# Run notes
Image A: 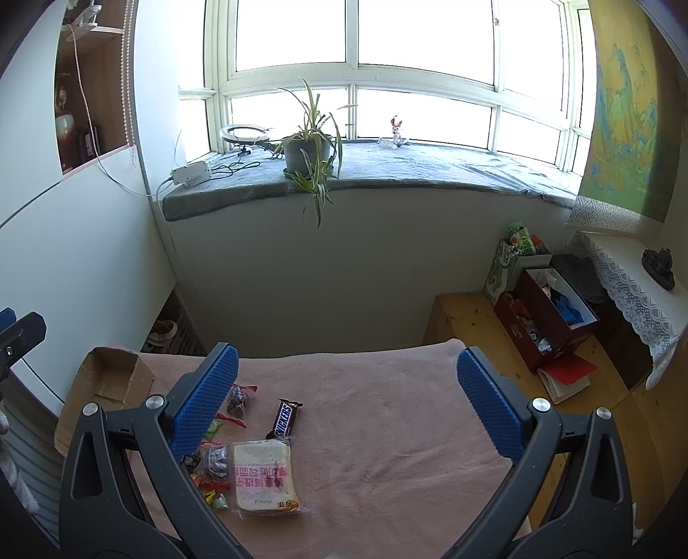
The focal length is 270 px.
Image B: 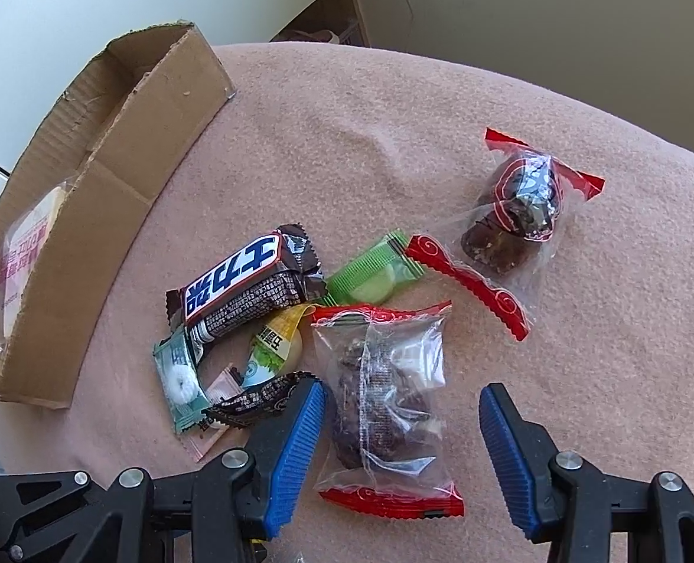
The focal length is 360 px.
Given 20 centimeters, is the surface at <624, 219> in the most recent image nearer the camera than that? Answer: yes
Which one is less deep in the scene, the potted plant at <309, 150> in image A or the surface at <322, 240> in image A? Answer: the potted plant at <309, 150> in image A
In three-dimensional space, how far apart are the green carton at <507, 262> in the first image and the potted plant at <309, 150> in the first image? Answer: 79.7 centimeters
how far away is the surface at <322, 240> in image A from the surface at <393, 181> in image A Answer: 28.5 centimeters
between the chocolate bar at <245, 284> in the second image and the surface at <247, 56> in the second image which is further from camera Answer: the surface at <247, 56> in the second image
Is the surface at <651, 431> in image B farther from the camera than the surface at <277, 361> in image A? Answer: no
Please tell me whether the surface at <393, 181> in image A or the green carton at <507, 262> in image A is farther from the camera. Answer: the green carton at <507, 262> in image A
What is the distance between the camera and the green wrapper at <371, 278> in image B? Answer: 14.9 centimeters
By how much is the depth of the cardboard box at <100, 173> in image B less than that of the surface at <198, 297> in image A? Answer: 70.6 centimeters
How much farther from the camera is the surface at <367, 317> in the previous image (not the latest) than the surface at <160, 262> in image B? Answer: 84.8 centimeters
